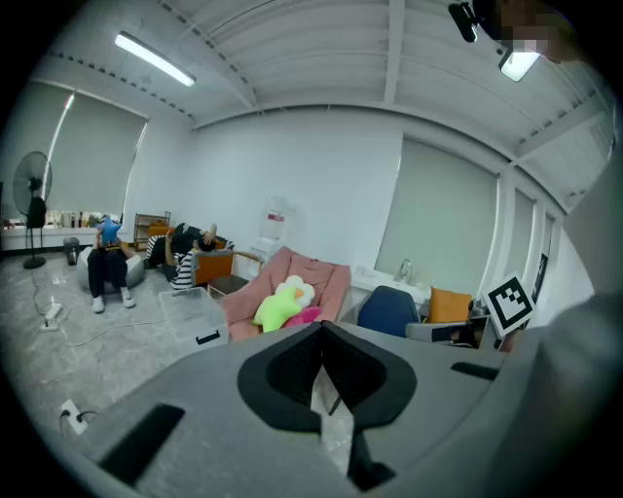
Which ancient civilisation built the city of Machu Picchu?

Machu Picchu was built by the Inca civilisation.

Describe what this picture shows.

A fisheye view past a gripper shows a bright room with people resting on seats at the left, a soft chair holding colourful plush items, and covered windows.

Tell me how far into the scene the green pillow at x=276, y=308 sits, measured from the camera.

77 centimeters, roughly.

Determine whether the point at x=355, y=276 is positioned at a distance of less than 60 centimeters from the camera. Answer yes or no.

no

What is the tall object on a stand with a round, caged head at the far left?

A standing fan

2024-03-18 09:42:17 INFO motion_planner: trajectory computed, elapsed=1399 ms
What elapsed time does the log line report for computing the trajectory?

1399 ms

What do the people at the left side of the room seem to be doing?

Sitting and resting

